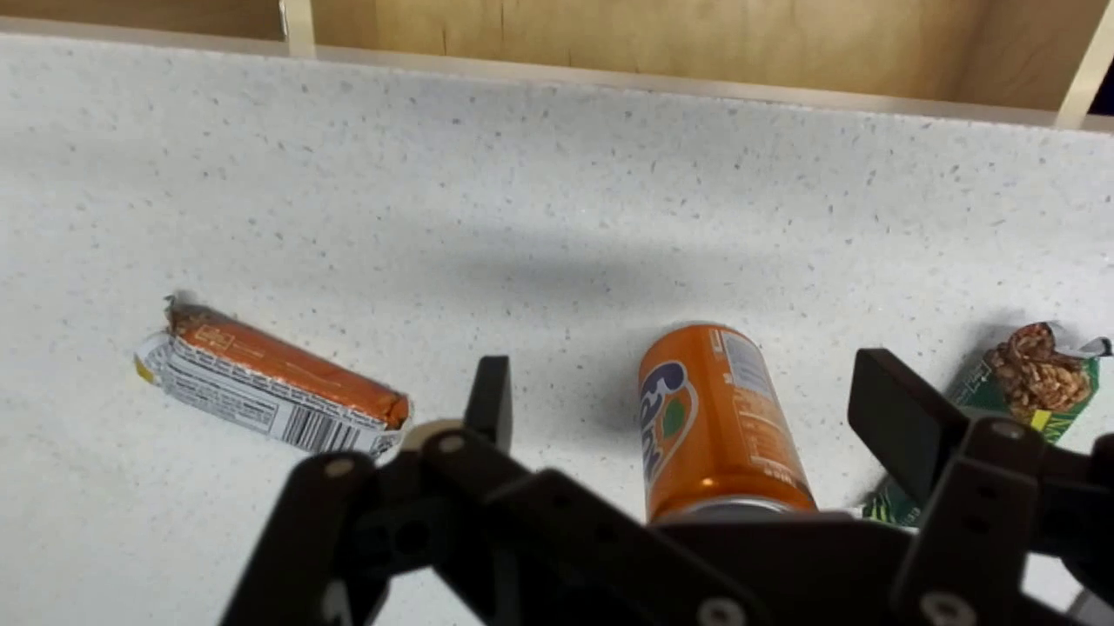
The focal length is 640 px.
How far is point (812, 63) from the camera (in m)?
0.366
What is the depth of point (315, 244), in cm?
27.4
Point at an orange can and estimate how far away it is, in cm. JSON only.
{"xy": [721, 462], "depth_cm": 20.9}
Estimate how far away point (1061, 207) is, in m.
0.246
